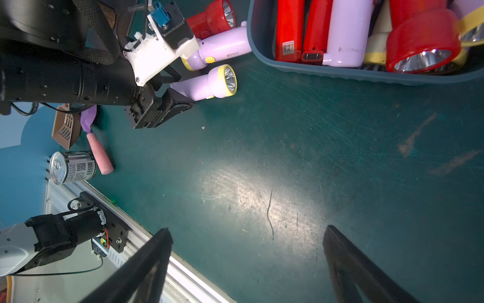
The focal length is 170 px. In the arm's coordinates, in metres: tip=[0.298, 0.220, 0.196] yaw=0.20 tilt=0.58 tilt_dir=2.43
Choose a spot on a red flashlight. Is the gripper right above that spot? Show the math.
Red flashlight: at (211, 19)
Going straight down, the gripper lands at: (286, 179)
Error right in the picture: about -0.108 m
Error up in the picture: about 0.232 m
Picture right, in the arm's axes = (cos(yaw), sin(yaw)) = (cos(0.20), sin(0.20)) = (0.980, 0.199)
Picture up, in the arm's axes = (-sin(yaw), cos(yaw)) = (-0.199, 0.980)
Move = error right * picture right + error up * picture up = -0.108 * (0.980, 0.199) + 0.232 * (-0.199, 0.980) = (-0.152, 0.206) m
New position = tip + move = (0.298, 0.220) + (-0.152, 0.206) = (0.146, 0.426) m
Distance to move = sqrt((-0.152)^2 + 0.206^2) = 0.256 m
Lined up (within 0.02 m)? 0.256 >= 0.02, so no
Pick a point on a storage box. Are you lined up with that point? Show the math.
Storage box: at (340, 70)
Going straight down, the gripper lands at: (286, 179)
Error right in the picture: about 0.064 m
Error up in the picture: about 0.124 m
Picture right, in the arm's axes = (cos(yaw), sin(yaw)) = (cos(0.20), sin(0.20)) = (0.980, 0.199)
Picture up, in the arm's axes = (-sin(yaw), cos(yaw)) = (-0.199, 0.980)
Move = error right * picture right + error up * picture up = 0.064 * (0.980, 0.199) + 0.124 * (-0.199, 0.980) = (0.038, 0.134) m
New position = tip + move = (0.298, 0.220) + (0.038, 0.134) = (0.336, 0.354) m
Distance to move = sqrt(0.038^2 + 0.134^2) = 0.139 m
Lined up (within 0.02 m)? 0.139 >= 0.02, so no
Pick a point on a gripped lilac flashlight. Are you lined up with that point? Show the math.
Gripped lilac flashlight: at (207, 85)
Going straight down, the gripper lands at: (286, 179)
Error right in the picture: about -0.120 m
Error up in the picture: about 0.139 m
Picture right, in the arm's axes = (cos(yaw), sin(yaw)) = (cos(0.20), sin(0.20)) = (0.980, 0.199)
Picture up, in the arm's axes = (-sin(yaw), cos(yaw)) = (-0.199, 0.980)
Move = error right * picture right + error up * picture up = -0.120 * (0.980, 0.199) + 0.139 * (-0.199, 0.980) = (-0.145, 0.112) m
New position = tip + move = (0.298, 0.220) + (-0.145, 0.112) = (0.153, 0.332) m
Distance to move = sqrt((-0.145)^2 + 0.112^2) = 0.183 m
Lined up (within 0.02 m)? 0.183 >= 0.02, so no
